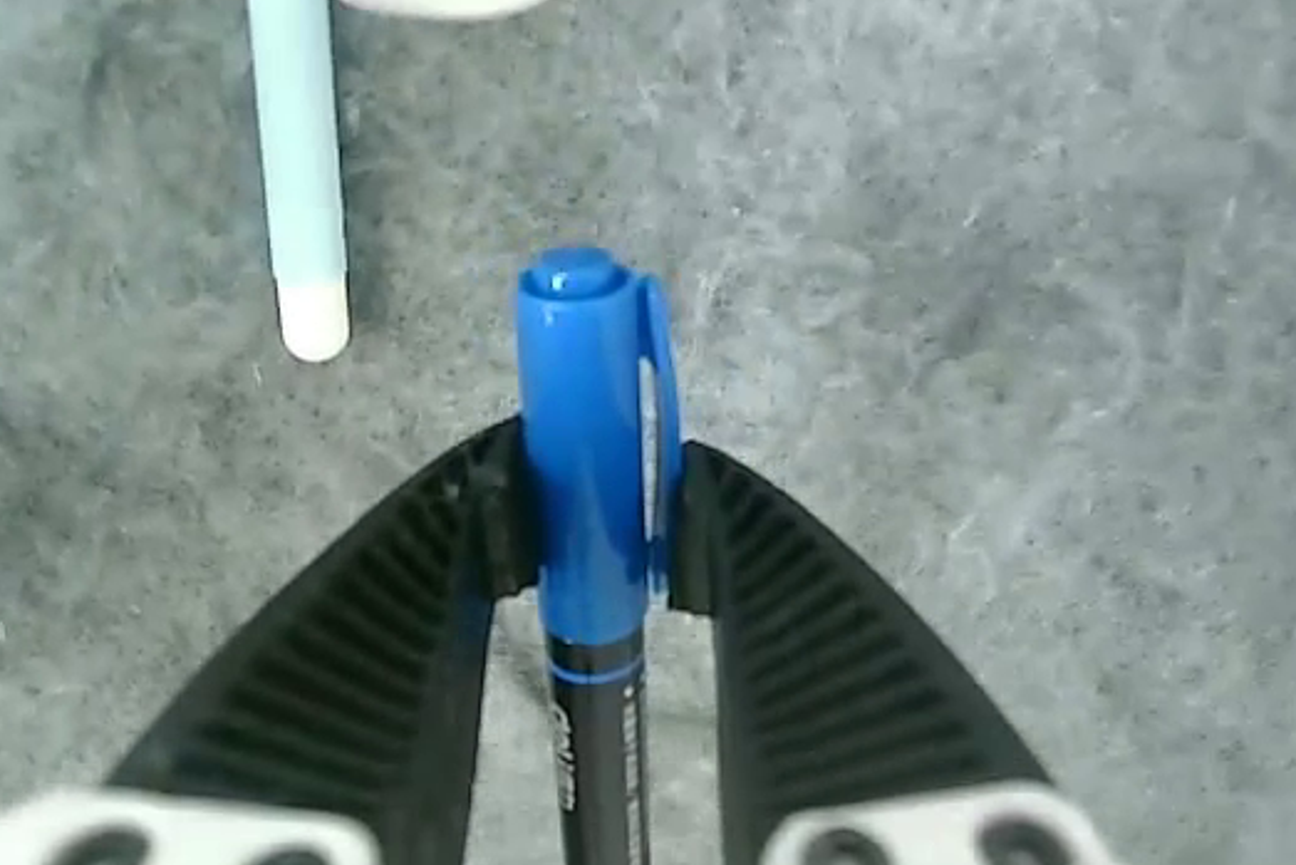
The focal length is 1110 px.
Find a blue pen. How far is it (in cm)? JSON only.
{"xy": [593, 318], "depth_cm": 11.2}
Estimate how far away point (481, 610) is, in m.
0.109
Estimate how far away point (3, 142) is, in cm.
18.9
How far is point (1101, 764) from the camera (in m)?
0.231
